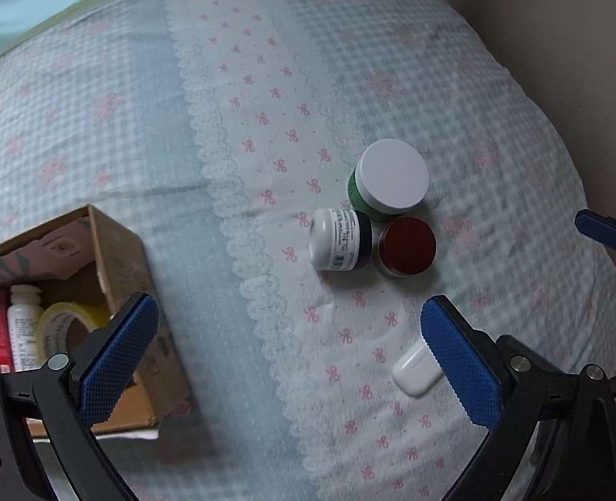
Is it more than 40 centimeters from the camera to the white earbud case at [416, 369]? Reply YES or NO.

NO.

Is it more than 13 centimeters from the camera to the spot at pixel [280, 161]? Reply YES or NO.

YES.

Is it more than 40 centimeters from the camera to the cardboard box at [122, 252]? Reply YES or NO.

NO.

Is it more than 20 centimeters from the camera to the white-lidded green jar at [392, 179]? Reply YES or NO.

YES.

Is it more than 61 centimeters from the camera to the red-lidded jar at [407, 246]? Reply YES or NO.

NO.

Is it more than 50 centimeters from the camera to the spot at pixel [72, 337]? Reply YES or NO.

NO.

